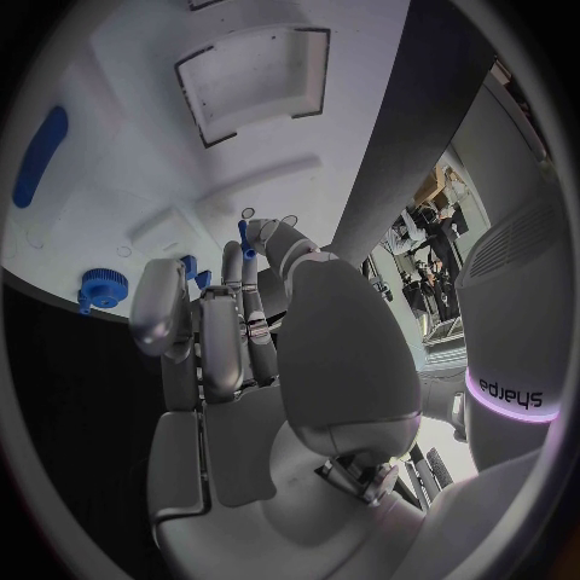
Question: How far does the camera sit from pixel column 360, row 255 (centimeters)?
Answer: About 41.5 cm

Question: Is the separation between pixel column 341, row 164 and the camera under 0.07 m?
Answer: No

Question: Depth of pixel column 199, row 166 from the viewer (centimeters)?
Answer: About 8.9 cm

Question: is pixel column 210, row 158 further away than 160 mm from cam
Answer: No

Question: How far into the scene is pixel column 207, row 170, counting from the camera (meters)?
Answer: About 0.095 m

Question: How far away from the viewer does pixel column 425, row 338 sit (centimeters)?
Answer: About 235.3 cm

